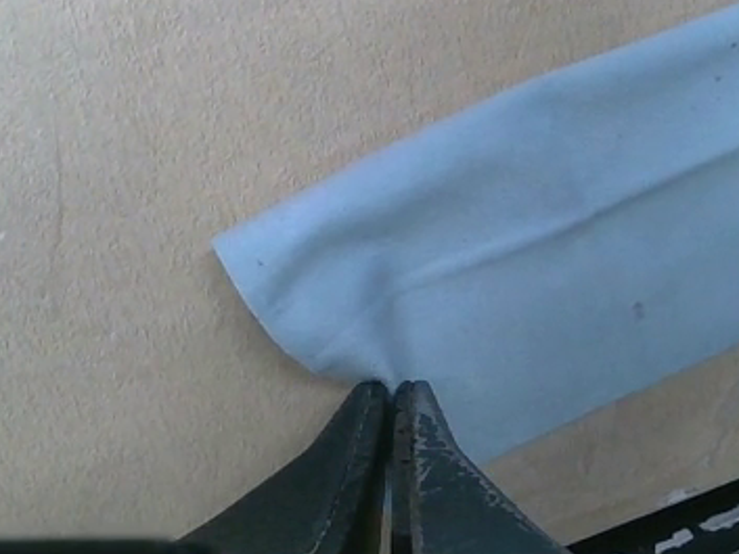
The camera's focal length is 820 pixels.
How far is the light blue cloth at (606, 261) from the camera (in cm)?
17.2
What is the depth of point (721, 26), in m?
0.162
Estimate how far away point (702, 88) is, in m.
0.163
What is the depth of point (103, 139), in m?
0.138
